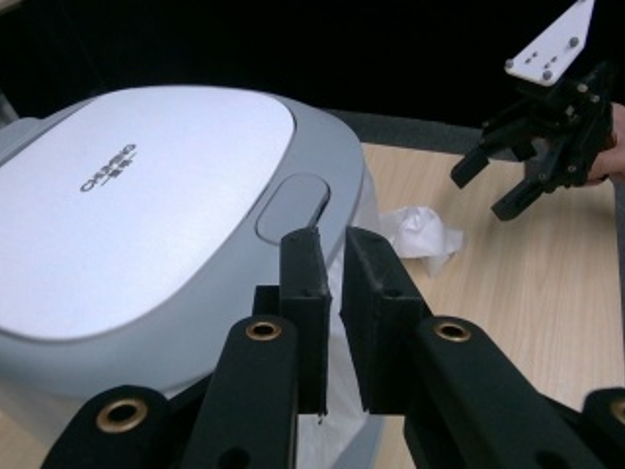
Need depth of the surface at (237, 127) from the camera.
Close to 21.1cm.
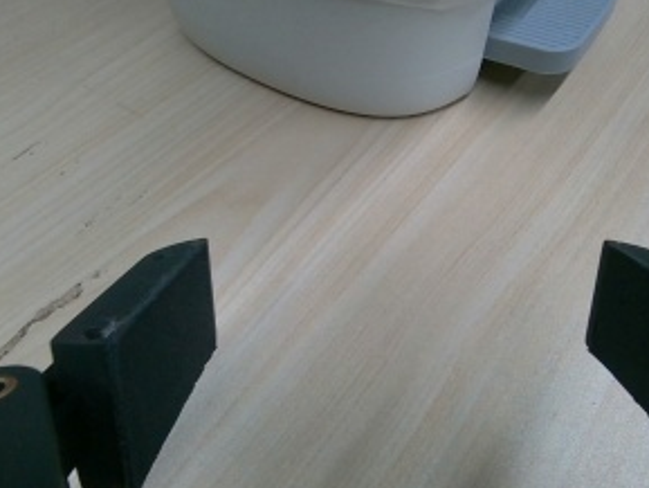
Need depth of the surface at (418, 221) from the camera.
Close to 17.7cm.
